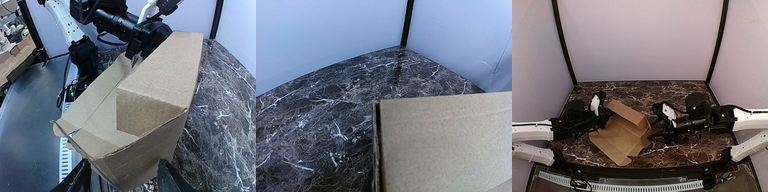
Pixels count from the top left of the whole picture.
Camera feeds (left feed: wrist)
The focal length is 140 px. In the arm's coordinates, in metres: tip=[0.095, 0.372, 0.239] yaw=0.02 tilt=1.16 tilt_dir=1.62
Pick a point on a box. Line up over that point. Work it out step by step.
Box: at (160, 80)
Spot straight below the gripper: (124, 165)
Offset right in the image ≈ 0.029 m
Offset up in the image ≈ 0.050 m
Image right, in the arm's axes = (cos(yaw), sin(yaw)) = (cos(0.02), sin(0.02)) = (1.000, 0.020)
Image up, in the arm's axes = (-sin(yaw), cos(yaw)) = (-0.020, 1.000)
Move = offset right × image right + offset up × image up = 0.029 × (1.000, 0.020) + 0.050 × (-0.020, 1.000) = (0.028, 0.051) m
New position = tip + move = (0.095, 0.372) + (0.028, 0.051) = (0.123, 0.423) m
Length of the move = √(0.028² + 0.051²) = 0.058 m
Already lined up (within 0.02 m)? 0.058 ≥ 0.02, so no
